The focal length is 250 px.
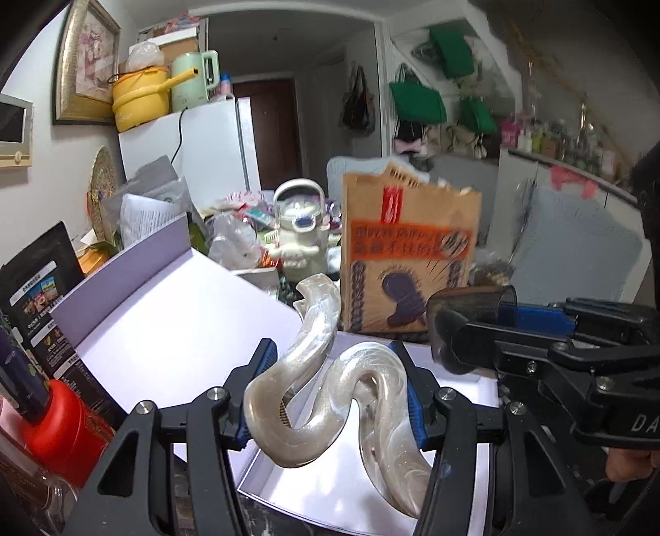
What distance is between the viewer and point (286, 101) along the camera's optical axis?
3031 mm

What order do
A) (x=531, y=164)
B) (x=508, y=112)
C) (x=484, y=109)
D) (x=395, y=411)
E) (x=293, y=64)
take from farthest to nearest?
1. (x=293, y=64)
2. (x=484, y=109)
3. (x=508, y=112)
4. (x=531, y=164)
5. (x=395, y=411)

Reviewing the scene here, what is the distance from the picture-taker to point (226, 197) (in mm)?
769

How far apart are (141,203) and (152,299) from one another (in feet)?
0.803

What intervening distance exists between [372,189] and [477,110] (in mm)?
2305

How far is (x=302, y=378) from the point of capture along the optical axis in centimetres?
8.8

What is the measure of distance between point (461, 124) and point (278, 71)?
104.87 inches

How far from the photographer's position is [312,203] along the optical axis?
44.7 centimetres

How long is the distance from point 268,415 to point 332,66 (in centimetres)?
312.2

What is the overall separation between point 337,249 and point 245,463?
1.561 ft

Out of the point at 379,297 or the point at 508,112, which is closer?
the point at 379,297

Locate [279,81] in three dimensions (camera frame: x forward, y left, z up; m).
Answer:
(2.804, 0.729, 2.885)

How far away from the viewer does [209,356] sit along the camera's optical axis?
0.758ft

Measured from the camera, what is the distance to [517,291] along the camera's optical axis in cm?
65.5

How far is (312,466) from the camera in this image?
214 millimetres

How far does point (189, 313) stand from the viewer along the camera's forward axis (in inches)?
10.02

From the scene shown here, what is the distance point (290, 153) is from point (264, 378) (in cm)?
395.1

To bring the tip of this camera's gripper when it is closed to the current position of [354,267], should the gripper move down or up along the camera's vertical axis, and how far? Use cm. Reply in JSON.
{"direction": "up", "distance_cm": 4.7}

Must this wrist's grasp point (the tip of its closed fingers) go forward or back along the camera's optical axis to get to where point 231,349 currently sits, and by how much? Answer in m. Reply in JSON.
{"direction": "forward", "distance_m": 0.116}

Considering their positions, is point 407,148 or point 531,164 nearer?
point 531,164

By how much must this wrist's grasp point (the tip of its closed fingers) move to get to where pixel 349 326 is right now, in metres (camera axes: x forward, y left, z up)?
(0.179, -0.025, -0.024)

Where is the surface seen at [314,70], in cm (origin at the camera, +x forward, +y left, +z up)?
(238.9, 17.9, 262.6)

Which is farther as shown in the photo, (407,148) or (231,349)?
(407,148)

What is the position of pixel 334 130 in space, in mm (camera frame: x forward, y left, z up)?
(2472, -62, 1646)

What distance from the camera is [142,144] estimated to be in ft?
1.979

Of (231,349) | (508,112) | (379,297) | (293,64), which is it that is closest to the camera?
(231,349)

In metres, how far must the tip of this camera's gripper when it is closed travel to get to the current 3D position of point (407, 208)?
0.165
